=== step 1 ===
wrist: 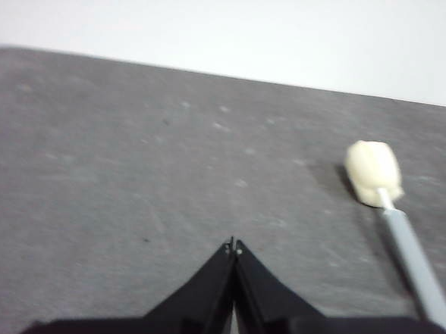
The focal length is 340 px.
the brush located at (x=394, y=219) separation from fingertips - 273 mm
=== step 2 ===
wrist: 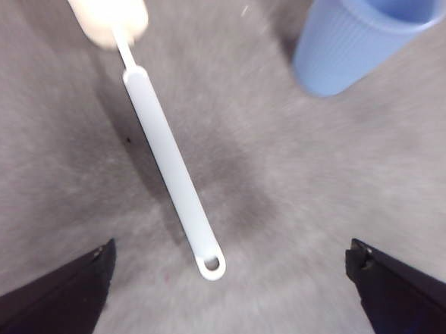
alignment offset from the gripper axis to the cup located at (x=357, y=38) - right by 84 mm, up by 81 mm
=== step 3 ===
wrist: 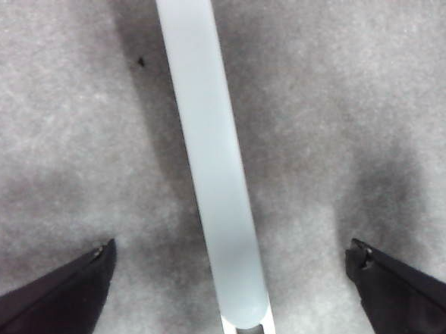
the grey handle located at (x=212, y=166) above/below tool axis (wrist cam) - up by 34 mm
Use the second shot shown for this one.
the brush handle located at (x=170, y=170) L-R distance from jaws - left by 46 mm
